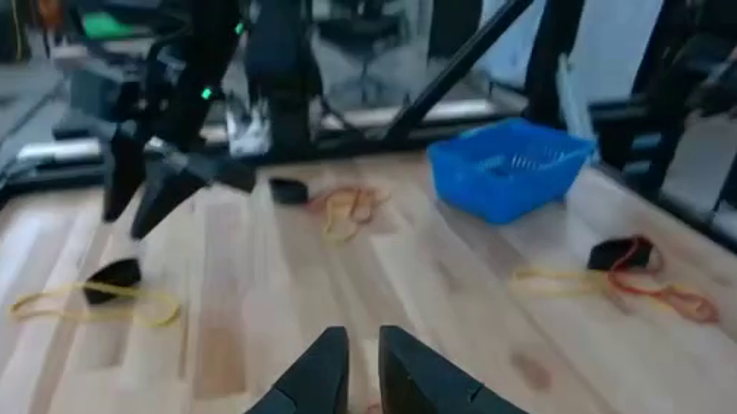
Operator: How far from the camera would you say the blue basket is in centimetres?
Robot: 46.3 centimetres.
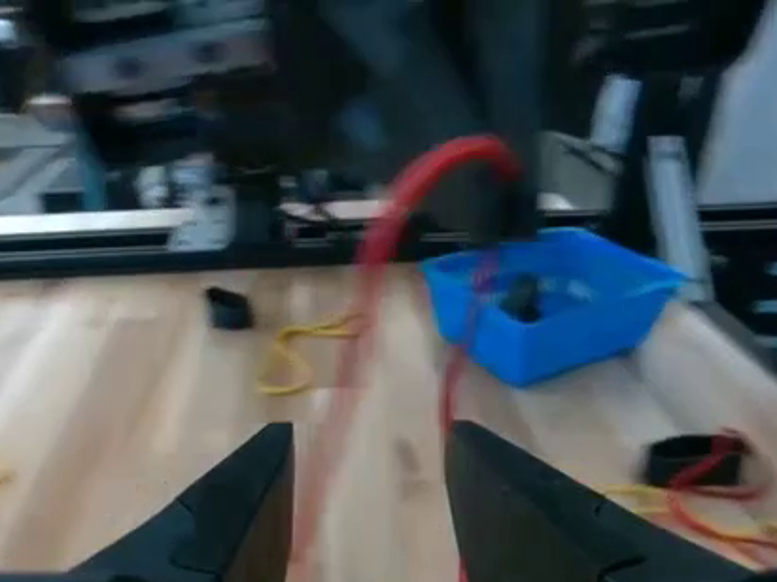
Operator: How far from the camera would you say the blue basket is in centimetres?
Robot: 39.1 centimetres.
